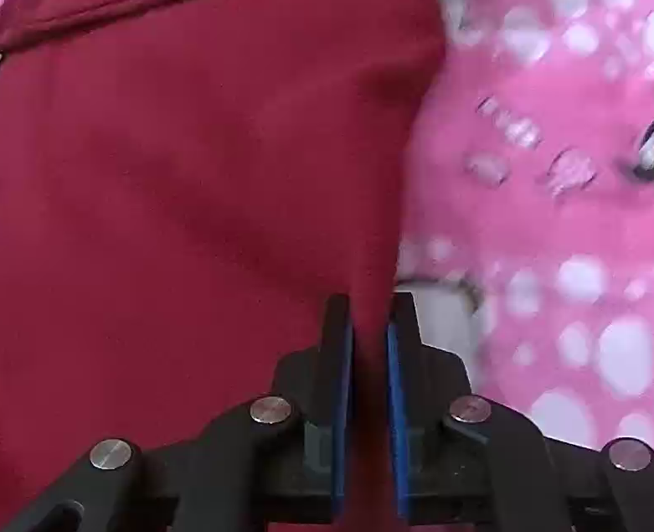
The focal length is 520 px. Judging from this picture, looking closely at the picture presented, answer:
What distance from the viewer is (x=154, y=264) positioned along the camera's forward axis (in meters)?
0.182

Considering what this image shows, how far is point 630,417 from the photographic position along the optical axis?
11.8 cm

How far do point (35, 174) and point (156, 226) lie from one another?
0.350 ft

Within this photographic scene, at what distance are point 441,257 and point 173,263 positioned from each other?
0.093m

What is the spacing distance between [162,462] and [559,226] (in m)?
0.121

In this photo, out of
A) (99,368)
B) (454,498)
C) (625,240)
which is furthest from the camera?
(99,368)

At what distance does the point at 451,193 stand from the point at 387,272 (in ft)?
0.118

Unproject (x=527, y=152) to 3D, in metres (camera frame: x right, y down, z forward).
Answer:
(0.063, -0.035, 0.150)

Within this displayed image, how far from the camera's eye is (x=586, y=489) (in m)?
0.066

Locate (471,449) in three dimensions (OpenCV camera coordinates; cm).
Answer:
(2.2, 3.0, 7.6)

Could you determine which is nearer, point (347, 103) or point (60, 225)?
point (347, 103)

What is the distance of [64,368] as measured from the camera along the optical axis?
0.189 m

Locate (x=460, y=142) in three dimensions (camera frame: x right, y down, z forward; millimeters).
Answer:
(43, -39, 157)

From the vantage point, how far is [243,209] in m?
0.166

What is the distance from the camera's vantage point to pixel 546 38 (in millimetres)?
161

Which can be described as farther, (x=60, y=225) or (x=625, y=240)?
(x=60, y=225)

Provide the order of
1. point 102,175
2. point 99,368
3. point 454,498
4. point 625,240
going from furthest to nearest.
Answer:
point 102,175 → point 99,368 → point 625,240 → point 454,498

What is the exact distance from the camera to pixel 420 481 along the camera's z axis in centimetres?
7.3

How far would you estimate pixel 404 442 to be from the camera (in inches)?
3.05

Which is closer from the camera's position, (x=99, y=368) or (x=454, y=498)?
(x=454, y=498)

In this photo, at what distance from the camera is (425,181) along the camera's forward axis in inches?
6.07

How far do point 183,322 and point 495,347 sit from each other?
0.327ft

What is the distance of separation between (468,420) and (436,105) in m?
0.116
